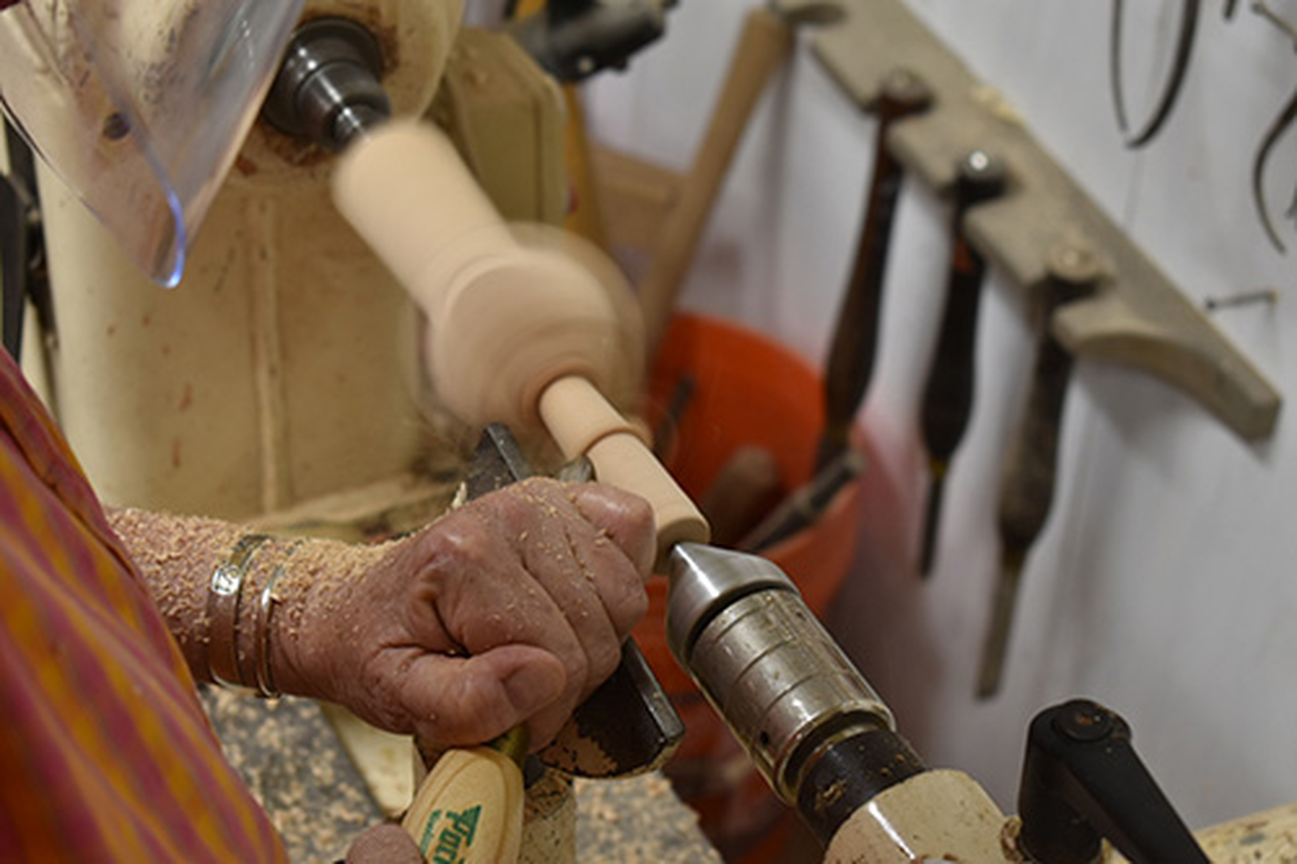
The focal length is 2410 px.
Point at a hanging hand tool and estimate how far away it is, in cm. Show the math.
Position in the image: (1036, 450)
Endpoints: (984, 694), (1072, 247)
Apparent span = √((1072 - 984)² + (694 - 247)²) = 456 px
True span ≈ 27.8 cm
Depth = focal length × true span / apparent span = 2410 × 27.8 / 456 = 146.9 cm
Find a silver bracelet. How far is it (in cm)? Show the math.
Position in the image: (229, 611)
Endpoints: (219, 683), (239, 538)
Apparent span = √((239 - 219)² + (683 - 538)²) = 146 px
True span ≈ 5.9 cm
Depth = focal length × true span / apparent span = 2410 × 5.9 / 146 = 97.4 cm
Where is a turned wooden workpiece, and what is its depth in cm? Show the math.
Position in the image: (507, 315)
Endpoints: (361, 144), (693, 538)
Apparent span = √((693 - 361)² + (538 - 144)²) = 515 px
True span ≈ 20.0 cm
Depth = focal length × true span / apparent span = 2410 × 20.0 / 515 = 93.6 cm
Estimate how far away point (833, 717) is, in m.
0.834
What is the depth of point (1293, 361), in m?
1.295
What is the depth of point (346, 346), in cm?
116.9
